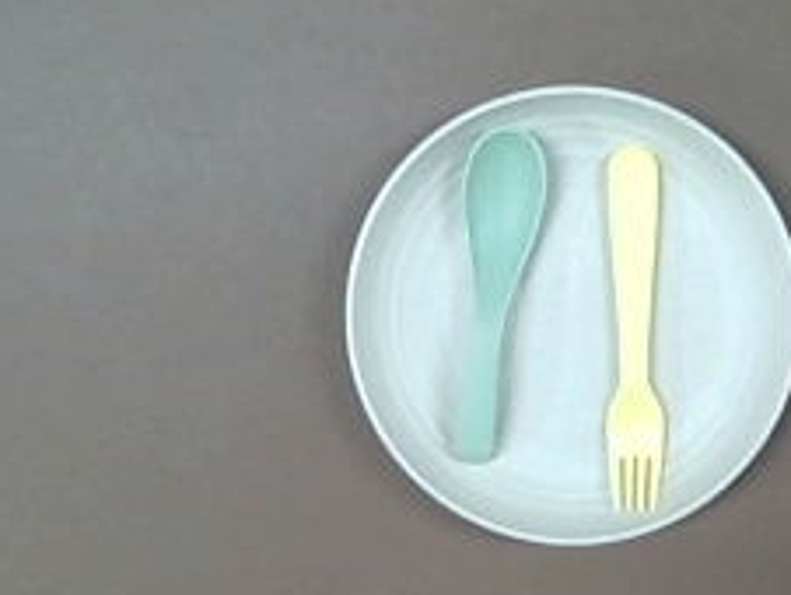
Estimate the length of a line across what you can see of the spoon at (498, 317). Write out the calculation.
Actual size: about 14.5 cm
Edges: (492, 458), (508, 129)
Apparent size = sqrt((508 - 492)^2 + (458 - 129)^2) = 329 px
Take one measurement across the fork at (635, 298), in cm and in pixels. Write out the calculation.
Actual size: about 16.1 cm
Edges: (635, 145), (635, 509)
Apparent size = 509 - 145 = 364 px
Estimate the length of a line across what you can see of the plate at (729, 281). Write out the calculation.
Actual size: about 20.1 cm
Edges: (574, 89), (574, 544)
Apparent size = 544 - 89 = 455 px
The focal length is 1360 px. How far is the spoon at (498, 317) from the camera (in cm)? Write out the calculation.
Distance from the camera = focal length * actual size / apparent size = 1360 * 14.5 / 329 = 59.9 cm
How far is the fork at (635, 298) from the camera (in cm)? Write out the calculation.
Distance from the camera = focal length * actual size / apparent size = 1360 * 16.1 / 364 = 60.2 cm
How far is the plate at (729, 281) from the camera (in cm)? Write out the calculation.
Distance from the camera = focal length * actual size / apparent size = 1360 * 20.1 / 455 = 60.1 cm
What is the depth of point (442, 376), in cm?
61.9
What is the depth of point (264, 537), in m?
0.64
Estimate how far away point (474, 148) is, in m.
0.59
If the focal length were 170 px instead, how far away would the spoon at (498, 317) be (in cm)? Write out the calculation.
Distance from the camera = focal length * actual size / apparent size = 170 * 14.5 / 329 = 7.5 cm
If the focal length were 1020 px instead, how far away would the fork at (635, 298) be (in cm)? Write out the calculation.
Distance from the camera = focal length * actual size / apparent size = 1020 * 16.1 / 364 = 45.1 cm
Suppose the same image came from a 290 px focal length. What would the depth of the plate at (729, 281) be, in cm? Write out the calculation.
Distance from the camera = focal length * actual size / apparent size = 290 * 20.1 / 455 = 12.8 cm
